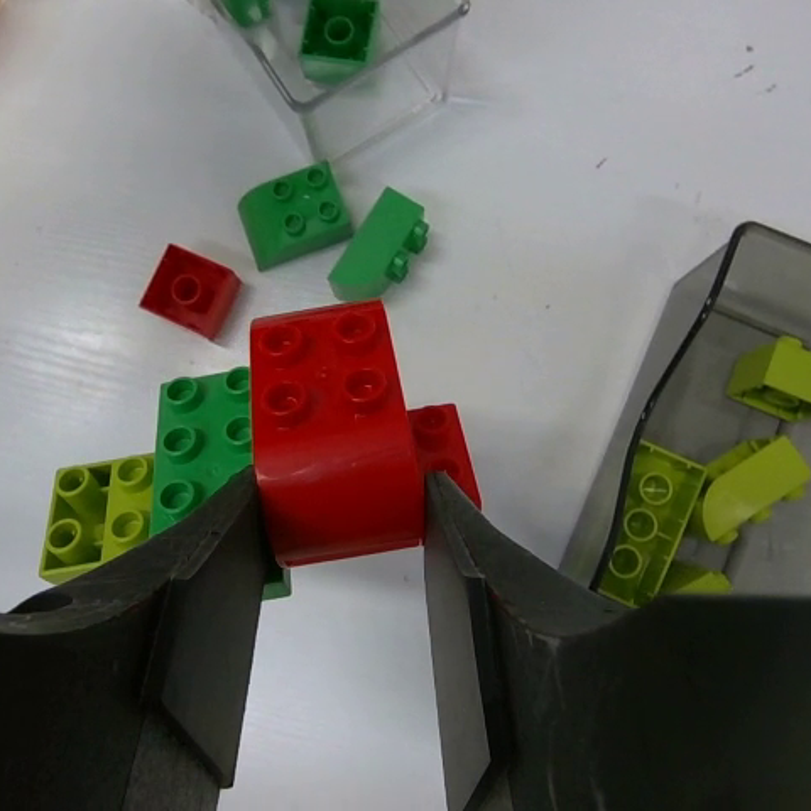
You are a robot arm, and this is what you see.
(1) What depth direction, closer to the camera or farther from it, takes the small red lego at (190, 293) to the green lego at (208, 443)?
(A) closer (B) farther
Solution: (A)
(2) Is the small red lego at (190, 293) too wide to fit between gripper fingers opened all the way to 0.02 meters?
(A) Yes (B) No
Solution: (A)
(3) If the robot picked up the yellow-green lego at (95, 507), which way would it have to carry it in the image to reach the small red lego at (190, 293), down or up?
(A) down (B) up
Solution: (B)
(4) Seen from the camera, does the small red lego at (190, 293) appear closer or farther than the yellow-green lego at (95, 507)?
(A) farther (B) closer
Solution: (A)
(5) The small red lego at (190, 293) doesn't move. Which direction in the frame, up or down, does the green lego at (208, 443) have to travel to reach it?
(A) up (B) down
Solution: (A)
